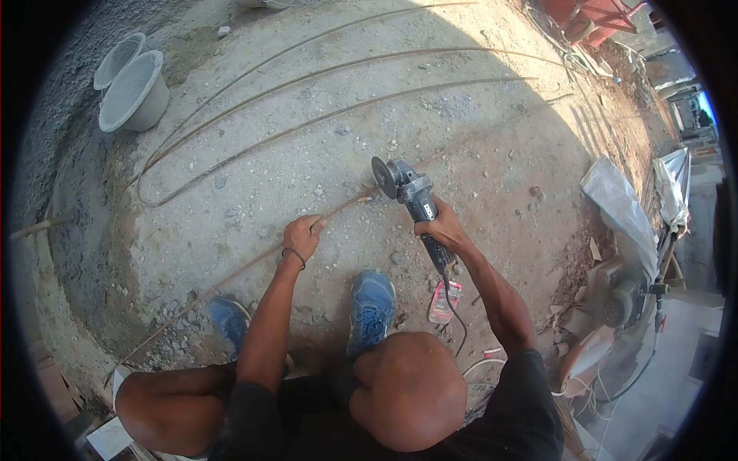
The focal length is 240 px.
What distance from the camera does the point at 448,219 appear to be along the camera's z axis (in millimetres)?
447

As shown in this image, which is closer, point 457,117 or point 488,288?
point 488,288

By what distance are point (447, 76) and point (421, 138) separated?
0.261m

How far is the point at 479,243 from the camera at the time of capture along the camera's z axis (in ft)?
2.091

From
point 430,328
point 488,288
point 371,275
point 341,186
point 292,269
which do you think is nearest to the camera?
point 488,288

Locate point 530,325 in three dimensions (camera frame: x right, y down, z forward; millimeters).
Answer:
(273, 153, 320)

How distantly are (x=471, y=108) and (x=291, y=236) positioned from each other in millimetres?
629

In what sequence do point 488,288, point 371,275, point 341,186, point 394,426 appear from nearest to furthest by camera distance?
point 394,426 < point 488,288 < point 371,275 < point 341,186

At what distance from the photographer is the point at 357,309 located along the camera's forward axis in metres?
0.501

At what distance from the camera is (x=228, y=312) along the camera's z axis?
0.489 meters

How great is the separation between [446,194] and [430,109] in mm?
250

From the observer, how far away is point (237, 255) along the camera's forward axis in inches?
20.78

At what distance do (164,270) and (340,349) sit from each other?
0.552 metres

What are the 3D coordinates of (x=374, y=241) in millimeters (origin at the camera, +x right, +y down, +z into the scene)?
(5, 10, 580)

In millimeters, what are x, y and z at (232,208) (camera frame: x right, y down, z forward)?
(-341, -70, 498)

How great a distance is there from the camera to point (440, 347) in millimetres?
195

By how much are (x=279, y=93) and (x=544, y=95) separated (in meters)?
0.997

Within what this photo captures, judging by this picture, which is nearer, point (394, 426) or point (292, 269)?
point (394, 426)

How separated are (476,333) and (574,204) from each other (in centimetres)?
64.7

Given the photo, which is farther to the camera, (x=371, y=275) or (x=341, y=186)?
(x=341, y=186)

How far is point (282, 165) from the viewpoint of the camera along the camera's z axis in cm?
52.9

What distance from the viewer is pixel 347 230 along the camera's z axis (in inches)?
22.17

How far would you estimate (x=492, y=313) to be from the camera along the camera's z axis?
0.383m
